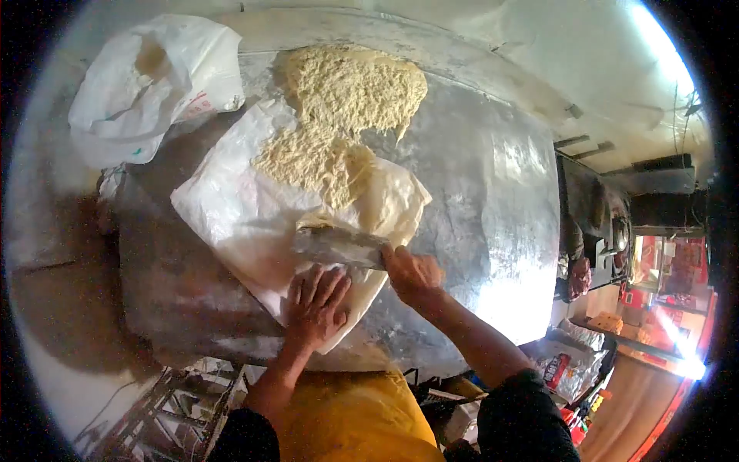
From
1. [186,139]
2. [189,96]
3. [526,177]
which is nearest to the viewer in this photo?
[189,96]

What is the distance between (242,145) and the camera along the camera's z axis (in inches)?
16.76

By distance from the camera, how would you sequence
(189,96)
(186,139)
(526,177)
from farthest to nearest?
(526,177), (186,139), (189,96)

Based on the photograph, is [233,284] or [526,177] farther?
[526,177]

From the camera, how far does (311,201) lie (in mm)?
470

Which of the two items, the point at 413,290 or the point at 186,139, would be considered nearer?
the point at 413,290

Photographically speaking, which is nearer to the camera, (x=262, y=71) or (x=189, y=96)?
(x=189, y=96)

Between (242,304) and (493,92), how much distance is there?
88.2cm

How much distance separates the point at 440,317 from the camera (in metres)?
0.365

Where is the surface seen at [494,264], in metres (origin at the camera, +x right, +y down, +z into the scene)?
(0.348, 0.080, 0.557)

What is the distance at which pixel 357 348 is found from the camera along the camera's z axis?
48.3 cm

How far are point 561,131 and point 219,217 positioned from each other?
114.8 centimetres

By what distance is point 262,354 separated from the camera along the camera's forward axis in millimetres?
448

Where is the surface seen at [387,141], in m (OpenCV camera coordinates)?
(0.055, -0.211, 0.509)

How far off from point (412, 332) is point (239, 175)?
127.1cm

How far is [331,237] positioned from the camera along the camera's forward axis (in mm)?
447

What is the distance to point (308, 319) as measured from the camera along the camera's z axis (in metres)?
0.448

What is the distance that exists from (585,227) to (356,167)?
117.8 cm

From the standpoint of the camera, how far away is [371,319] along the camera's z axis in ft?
1.620

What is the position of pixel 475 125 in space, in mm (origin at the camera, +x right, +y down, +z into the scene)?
(306, -298, 545)

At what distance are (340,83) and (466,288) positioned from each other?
1.865ft

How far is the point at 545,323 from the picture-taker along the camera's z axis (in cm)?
60.3

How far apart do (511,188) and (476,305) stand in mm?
345
